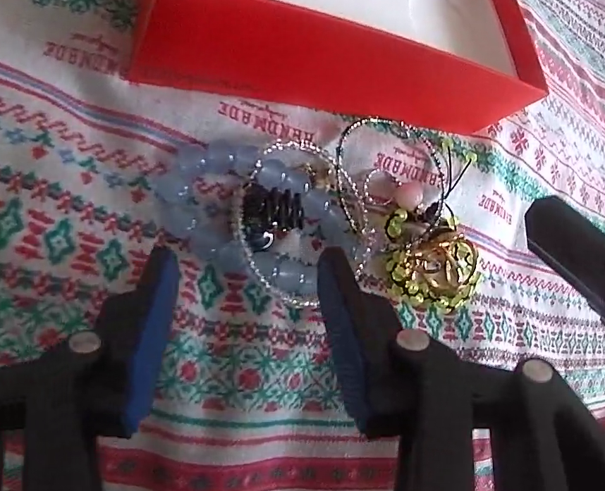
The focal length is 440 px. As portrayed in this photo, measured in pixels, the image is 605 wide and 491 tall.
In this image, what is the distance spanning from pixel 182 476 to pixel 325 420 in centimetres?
5.7

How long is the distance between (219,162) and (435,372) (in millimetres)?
105

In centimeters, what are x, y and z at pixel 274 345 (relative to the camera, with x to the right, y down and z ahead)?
(-0.9, 3.5, 14.8)

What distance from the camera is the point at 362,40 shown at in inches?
4.82

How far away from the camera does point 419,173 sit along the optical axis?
0.19 meters

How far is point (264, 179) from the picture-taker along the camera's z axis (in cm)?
15.9

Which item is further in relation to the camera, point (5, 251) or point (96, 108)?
point (96, 108)

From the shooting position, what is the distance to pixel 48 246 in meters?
0.11

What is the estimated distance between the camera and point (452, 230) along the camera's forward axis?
190 mm

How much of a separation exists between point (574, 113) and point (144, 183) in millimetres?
336

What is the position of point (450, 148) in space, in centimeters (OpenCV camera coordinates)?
(7.6, -4.6, 20.8)

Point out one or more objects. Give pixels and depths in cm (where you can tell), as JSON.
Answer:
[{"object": "pale blue bead bracelet", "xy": [221, 194]}, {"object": "red box", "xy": [338, 64], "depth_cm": 13.6}, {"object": "silver chain", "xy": [351, 159]}]

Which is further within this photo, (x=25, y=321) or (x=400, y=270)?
(x=400, y=270)

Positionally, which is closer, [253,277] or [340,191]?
[253,277]

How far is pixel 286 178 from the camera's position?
16.4cm

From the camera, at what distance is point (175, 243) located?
5.61 inches

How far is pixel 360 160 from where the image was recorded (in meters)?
0.18

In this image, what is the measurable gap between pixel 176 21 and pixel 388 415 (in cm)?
11.1
